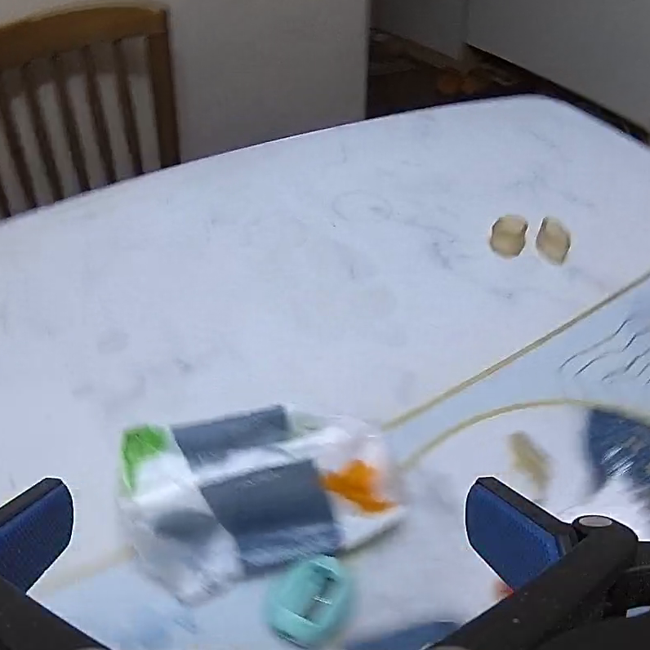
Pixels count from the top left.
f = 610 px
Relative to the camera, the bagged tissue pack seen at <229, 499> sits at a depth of 0.230 meters.
